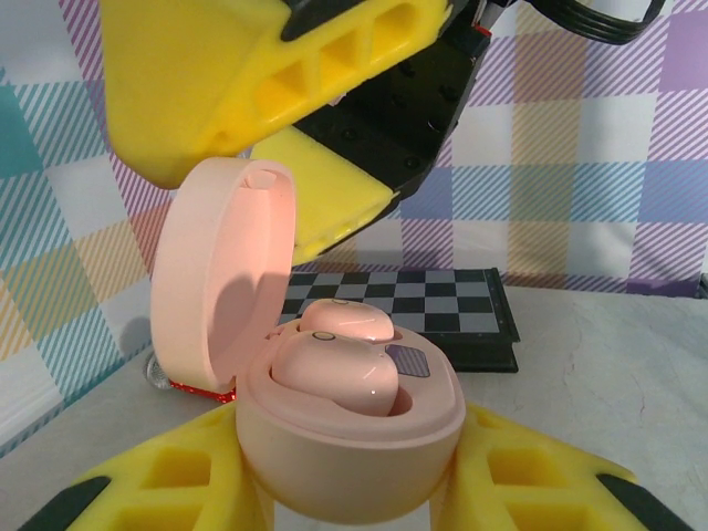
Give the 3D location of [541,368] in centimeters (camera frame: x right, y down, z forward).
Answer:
(21.1, 11.1, 47.0)

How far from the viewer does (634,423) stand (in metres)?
0.387

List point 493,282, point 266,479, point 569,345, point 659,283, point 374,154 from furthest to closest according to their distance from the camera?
point 659,283, point 493,282, point 569,345, point 374,154, point 266,479

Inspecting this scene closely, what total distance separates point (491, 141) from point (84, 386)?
65.3 centimetres

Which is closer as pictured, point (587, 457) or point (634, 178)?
point (587, 457)

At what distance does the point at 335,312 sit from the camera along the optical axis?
9.2 centimetres

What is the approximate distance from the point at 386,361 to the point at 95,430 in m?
0.497

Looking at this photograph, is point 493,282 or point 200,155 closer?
point 200,155

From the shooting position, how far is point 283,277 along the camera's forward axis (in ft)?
0.354

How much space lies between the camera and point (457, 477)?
6.3cm

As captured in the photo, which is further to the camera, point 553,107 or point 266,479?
point 553,107

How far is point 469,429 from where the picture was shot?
72 mm

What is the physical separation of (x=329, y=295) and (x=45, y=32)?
450 millimetres

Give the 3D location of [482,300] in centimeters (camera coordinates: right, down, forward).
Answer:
(16.7, 4.1, 53.5)

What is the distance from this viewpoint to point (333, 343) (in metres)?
0.075

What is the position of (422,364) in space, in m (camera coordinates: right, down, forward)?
(0.014, 0.018, 0.081)

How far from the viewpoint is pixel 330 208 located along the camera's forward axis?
151 millimetres

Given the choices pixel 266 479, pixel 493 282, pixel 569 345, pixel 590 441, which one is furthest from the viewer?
pixel 493 282

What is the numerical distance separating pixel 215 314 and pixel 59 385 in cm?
55.4

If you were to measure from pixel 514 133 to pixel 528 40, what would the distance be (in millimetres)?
122

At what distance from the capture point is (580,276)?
0.679 metres

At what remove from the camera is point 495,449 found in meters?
0.067

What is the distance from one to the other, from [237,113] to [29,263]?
52.9 centimetres
